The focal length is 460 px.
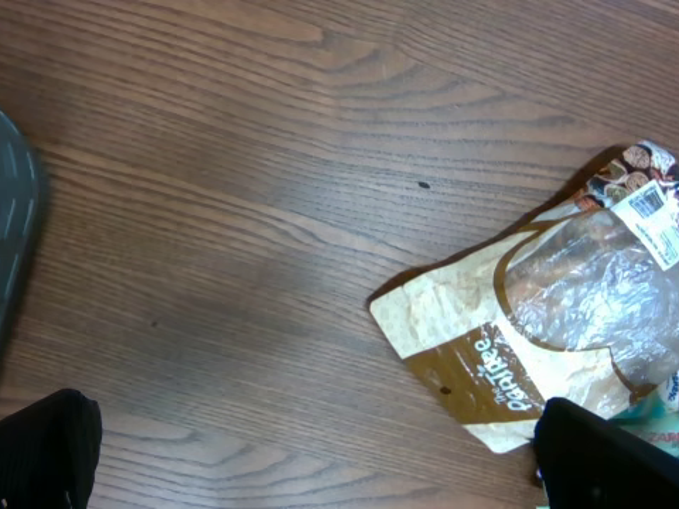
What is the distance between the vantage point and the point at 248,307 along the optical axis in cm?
31.1

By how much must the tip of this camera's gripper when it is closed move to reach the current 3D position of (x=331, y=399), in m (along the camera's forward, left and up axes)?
(0.230, 0.000, -0.068)

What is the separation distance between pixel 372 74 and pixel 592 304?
20.4cm

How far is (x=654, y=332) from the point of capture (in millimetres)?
292

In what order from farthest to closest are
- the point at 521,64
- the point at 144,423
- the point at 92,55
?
the point at 521,64 → the point at 144,423 → the point at 92,55

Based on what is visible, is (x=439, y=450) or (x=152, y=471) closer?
(x=152, y=471)

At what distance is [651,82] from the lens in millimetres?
346

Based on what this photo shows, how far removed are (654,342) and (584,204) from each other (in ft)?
0.313

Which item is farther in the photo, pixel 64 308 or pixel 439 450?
pixel 439 450

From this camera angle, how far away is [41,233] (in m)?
0.287

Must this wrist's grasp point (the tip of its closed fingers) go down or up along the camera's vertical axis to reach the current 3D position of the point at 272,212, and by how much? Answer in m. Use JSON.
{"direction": "up", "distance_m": 0.062}

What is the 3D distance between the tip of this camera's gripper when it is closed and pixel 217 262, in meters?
0.226

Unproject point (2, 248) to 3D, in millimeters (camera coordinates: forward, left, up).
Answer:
(238, 184, 4)

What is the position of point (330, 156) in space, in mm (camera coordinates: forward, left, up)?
(312, 7, 67)

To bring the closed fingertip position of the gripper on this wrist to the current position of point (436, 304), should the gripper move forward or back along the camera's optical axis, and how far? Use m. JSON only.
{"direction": "forward", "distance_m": 0.204}

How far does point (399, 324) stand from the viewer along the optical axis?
0.310 meters

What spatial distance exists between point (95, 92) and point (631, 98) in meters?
0.374

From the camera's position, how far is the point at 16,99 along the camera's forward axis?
0.278m

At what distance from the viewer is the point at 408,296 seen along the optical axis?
0.999 ft

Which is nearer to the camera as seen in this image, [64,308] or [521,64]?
[64,308]

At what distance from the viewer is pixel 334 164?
0.313 meters

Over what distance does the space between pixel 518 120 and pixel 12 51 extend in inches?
13.32

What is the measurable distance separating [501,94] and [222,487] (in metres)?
0.339

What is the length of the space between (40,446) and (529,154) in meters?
0.336

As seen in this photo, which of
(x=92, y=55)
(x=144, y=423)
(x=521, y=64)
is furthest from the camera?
(x=521, y=64)

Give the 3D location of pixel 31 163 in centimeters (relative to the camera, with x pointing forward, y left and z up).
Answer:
(25.4, 17.7, 5.3)

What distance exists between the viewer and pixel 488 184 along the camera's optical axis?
331 millimetres
